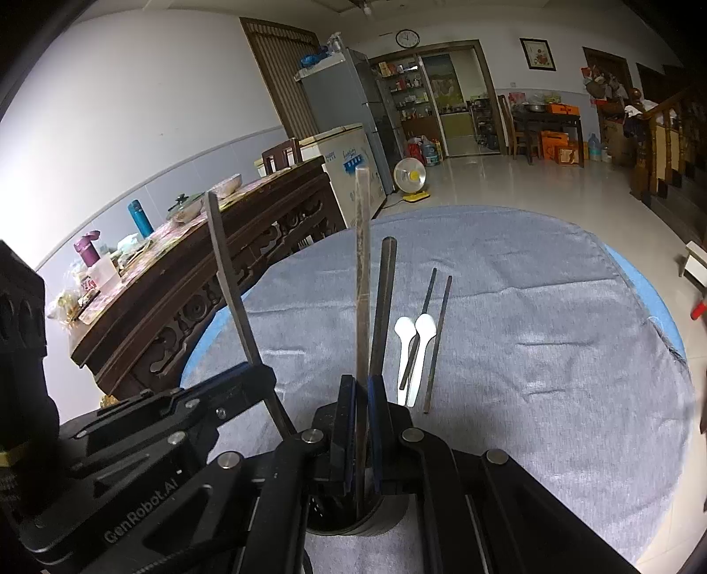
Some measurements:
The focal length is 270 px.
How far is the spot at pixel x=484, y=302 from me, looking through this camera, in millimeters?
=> Its depth is about 354 millimeters.
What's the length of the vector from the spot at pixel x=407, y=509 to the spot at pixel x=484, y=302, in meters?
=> Somewhere around 0.283 meters.
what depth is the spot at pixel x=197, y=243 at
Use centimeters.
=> The camera is 49.7 centimeters from the spot at pixel x=197, y=243.
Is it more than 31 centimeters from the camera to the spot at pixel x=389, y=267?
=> no
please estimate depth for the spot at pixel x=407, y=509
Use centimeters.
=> 19.1 centimeters from the camera.
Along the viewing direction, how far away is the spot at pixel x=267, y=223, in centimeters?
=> Roughly 68.4 centimeters.
